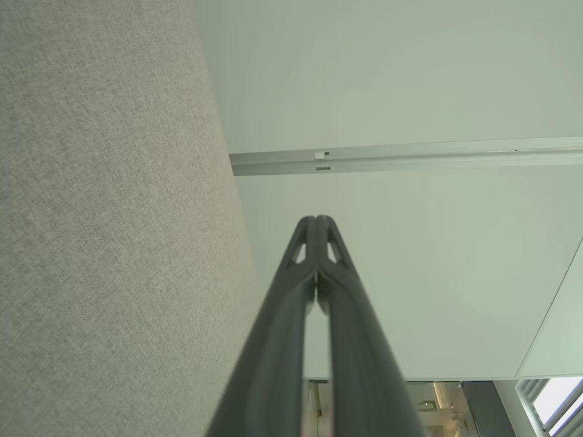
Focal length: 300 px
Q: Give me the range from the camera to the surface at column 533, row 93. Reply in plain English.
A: The surface at column 533, row 93 sits about 53.3 cm away.
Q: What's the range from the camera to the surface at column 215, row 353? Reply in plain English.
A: 33.1 cm or so.
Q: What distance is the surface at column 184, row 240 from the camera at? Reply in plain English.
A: It's 27.2 cm away.
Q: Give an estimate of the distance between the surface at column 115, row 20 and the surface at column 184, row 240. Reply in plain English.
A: About 17.3 cm apart.
